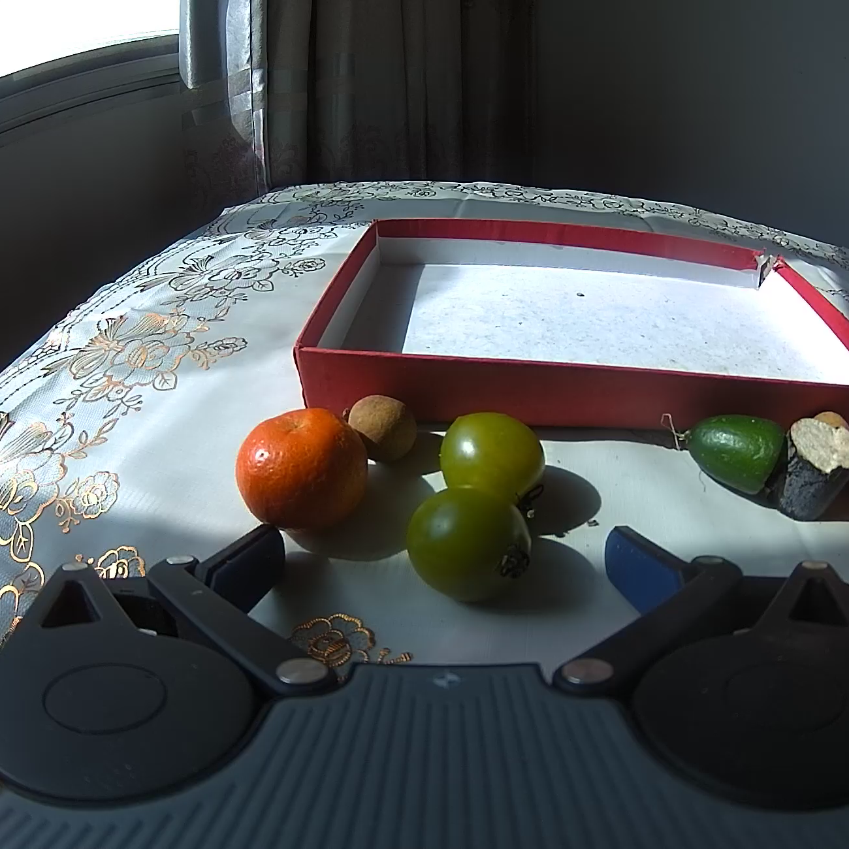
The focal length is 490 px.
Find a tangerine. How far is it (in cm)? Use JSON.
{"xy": [300, 469], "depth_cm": 14.0}
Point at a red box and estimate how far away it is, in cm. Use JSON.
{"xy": [706, 287], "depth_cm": 32.1}
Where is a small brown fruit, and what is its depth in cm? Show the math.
Position in the image: (387, 428)
Opposite edges: (367, 397), (403, 456)
Apparent span = √((403 - 367)² + (456 - 397)²) = 69 px
Physical span ≈ 2.5 cm
Distance = focal length × physical span / apparent span = 490 × 2.5 / 69 = 17.8 cm
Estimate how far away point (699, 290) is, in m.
0.317
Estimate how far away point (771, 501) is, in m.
0.164
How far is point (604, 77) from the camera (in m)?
0.988
